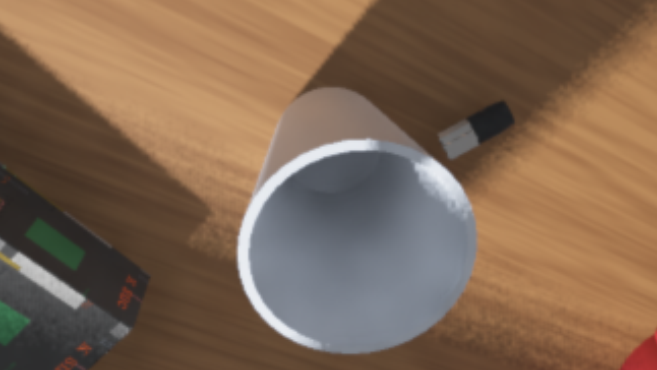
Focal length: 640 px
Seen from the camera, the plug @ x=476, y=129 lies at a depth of 28.5 cm.
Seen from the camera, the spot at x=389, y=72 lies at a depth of 28.6 cm.
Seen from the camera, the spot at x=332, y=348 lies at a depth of 20.6 cm.
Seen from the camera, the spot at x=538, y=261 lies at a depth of 32.8 cm.
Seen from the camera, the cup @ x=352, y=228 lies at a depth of 27.1 cm.
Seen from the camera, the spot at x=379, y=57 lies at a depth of 28.4 cm.
